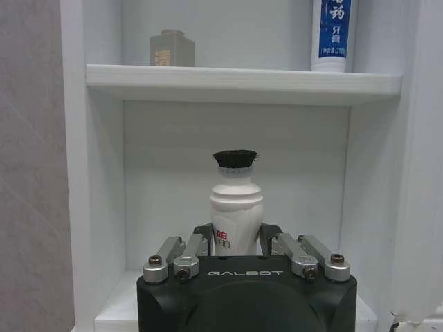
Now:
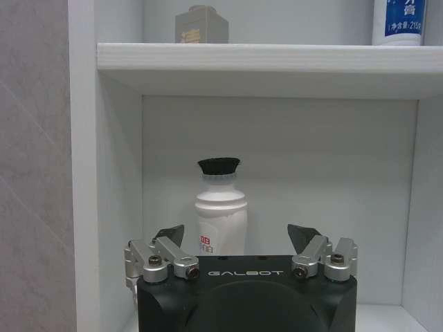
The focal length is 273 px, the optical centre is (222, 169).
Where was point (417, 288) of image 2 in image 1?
[346, 257]
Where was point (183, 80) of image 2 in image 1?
[156, 92]
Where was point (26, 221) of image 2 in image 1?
[20, 210]
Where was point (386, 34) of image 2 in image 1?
[319, 56]
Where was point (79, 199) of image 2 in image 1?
[73, 189]
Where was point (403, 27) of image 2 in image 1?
[332, 51]
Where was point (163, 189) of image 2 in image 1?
[141, 180]
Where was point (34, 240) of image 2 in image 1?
[27, 226]
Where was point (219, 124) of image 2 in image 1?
[188, 126]
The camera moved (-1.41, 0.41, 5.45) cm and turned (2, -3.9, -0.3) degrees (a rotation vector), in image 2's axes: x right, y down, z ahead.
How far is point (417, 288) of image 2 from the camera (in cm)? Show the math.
Same point in image 1: (346, 257)
Lens distortion: small
Without the rotation = (346, 257) rotated by (-2, 3.9, 0.3) degrees = (370, 272)
Disparity in x = 370 - 417 = -47 px
Pixels from centre = 370 - 222 = 148 px
Depth = (focal length × move right - pixels from centre × move ahead) / disparity = (273 × (-1.41) - 148 × 5.45) / (-47) = (-384.93 - 806.6) / (-47) = -1191.53 / (-47) = 25.4 cm
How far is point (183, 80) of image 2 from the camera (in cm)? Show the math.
Same point in image 1: (156, 92)
Lens distortion: small
Without the rotation = (156, 92) rotated by (-2, 3.9, 0.3) degrees = (176, 103)
Disparity in y = 103 - 80 = 23 px
Pixels from centre = 103 - 169 = -66 px
Depth = (focal length × move down - pixels from centre × move ahead) / disparity = (273 × 0.41 - (-66) × 5.45) / 23 = (111.93 - (-359.7)) / 23 = 471.63 / 23 = 20.5 cm
